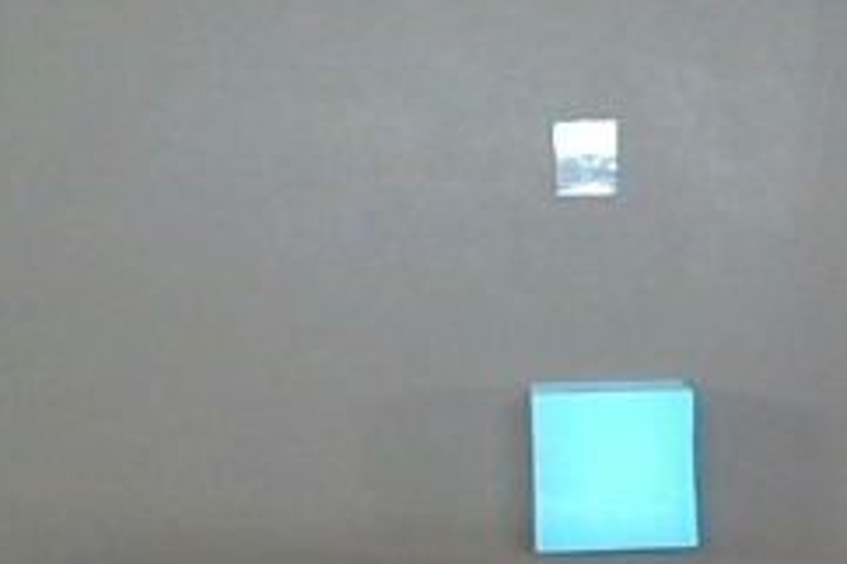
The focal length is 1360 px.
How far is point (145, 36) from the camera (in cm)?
55.4
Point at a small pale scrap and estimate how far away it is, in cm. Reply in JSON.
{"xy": [593, 155], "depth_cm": 56.2}
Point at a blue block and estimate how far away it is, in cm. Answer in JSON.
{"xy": [614, 467], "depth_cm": 51.8}
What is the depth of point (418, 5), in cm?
55.6
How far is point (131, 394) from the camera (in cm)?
56.6
